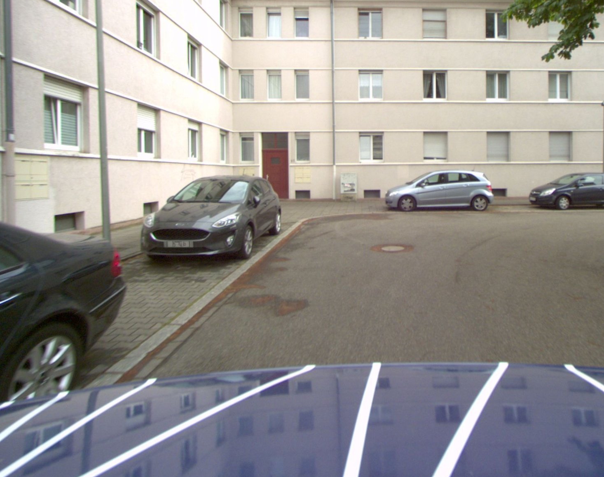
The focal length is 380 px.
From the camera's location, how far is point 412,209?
14.1m

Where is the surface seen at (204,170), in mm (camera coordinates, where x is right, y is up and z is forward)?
(-3622, 2686, 15416)

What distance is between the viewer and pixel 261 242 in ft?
30.9

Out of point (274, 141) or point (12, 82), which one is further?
point (274, 141)

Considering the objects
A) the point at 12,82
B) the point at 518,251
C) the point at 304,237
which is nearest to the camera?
the point at 518,251

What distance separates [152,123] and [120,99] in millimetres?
1801

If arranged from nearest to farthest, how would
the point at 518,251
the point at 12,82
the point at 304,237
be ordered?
the point at 518,251 < the point at 12,82 < the point at 304,237

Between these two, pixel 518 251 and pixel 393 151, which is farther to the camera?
pixel 393 151

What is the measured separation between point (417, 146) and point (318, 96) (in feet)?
17.4

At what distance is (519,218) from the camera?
11497mm

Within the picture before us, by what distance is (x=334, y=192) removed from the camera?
58.6ft

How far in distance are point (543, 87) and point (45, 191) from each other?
18.9 meters

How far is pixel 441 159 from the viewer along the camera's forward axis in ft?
55.8

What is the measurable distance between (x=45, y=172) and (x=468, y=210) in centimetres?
1313

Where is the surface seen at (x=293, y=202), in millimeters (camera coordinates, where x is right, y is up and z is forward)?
(-279, 1744, 18383)

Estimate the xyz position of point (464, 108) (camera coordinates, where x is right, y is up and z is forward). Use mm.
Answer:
(7790, 6156, 16200)

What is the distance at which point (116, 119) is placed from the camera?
33.4 ft

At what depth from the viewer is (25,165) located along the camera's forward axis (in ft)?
25.9

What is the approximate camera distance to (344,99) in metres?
17.1

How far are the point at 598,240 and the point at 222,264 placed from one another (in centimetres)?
797

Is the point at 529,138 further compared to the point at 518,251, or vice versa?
the point at 529,138

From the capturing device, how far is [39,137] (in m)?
8.09

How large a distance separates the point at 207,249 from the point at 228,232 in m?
0.51
